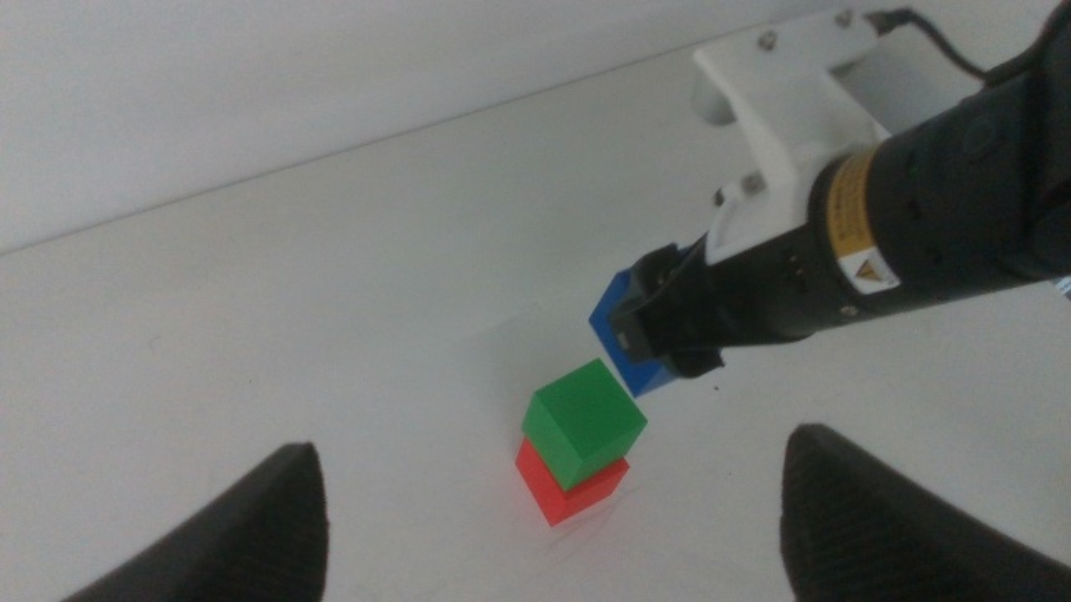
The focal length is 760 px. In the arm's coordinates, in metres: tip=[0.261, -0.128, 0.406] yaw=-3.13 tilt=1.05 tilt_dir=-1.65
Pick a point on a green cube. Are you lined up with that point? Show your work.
Green cube: at (584, 422)
Spot straight below the gripper: below the image
Offset right in the image ≈ 0.057 m
Offset up in the image ≈ 0.155 m
Image right, in the arm's axes = (cos(yaw), sin(yaw)) = (cos(-3.13), sin(-3.13)) = (-1.000, -0.012)
Image up, in the arm's axes = (-sin(yaw), cos(yaw)) = (0.012, -1.000)
Move = offset right × image right + offset up × image up = 0.057 × (-1.000, -0.012) + 0.155 × (0.012, -1.000) = (-0.055, -0.156) m
New position = tip + move = (0.261, -0.128) + (-0.055, -0.156) = (0.206, -0.284) m
Length of the move = √((-0.055)² + (-0.156)²) = 0.165 m
Lined up (within 0.02 m)? 0.165 ≥ 0.02, so no
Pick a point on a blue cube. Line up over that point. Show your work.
Blue cube: at (613, 315)
Spot straight below the gripper: below the image
Offset right in the image ≈ 0.055 m
Offset up in the image ≈ 0.159 m
Image right, in the arm's axes = (cos(yaw), sin(yaw)) = (cos(-3.13), sin(-3.13)) = (-1.000, -0.012)
Image up, in the arm's axes = (-sin(yaw), cos(yaw)) = (0.012, -1.000)
Move = offset right × image right + offset up × image up = 0.055 × (-1.000, -0.012) + 0.159 × (0.012, -1.000) = (-0.053, -0.160) m
New position = tip + move = (0.261, -0.128) + (-0.053, -0.160) = (0.208, -0.288) m
Length of the move = √((-0.053)² + (-0.160)²) = 0.169 m
Lined up already (within 0.02 m)? 0.169 ≥ 0.02, so no
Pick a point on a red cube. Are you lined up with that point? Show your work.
Red cube: at (554, 497)
Spot straight below the gripper: below the image
Offset right in the image ≈ 0.051 m
Offset up in the image ≈ 0.147 m
Image right, in the arm's axes = (cos(yaw), sin(yaw)) = (cos(-3.13), sin(-3.13)) = (-1.000, -0.012)
Image up, in the arm's axes = (-sin(yaw), cos(yaw)) = (0.012, -1.000)
Move = offset right × image right + offset up × image up = 0.051 × (-1.000, -0.012) + 0.147 × (0.012, -1.000) = (-0.049, -0.148) m
New position = tip + move = (0.261, -0.128) + (-0.049, -0.148) = (0.212, -0.276) m
Length of the move = √((-0.049)² + (-0.148)²) = 0.156 m
Lined up (within 0.02 m)? 0.156 ≥ 0.02, so no
